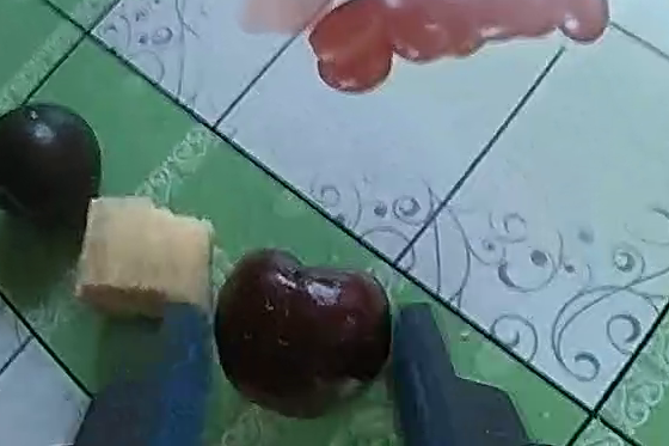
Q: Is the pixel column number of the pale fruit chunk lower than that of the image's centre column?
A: yes
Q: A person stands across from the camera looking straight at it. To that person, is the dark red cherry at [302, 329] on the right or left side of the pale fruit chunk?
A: left
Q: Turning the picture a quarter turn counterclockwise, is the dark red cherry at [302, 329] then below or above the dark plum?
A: above
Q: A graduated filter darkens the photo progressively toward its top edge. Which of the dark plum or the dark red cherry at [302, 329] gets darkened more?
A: the dark plum
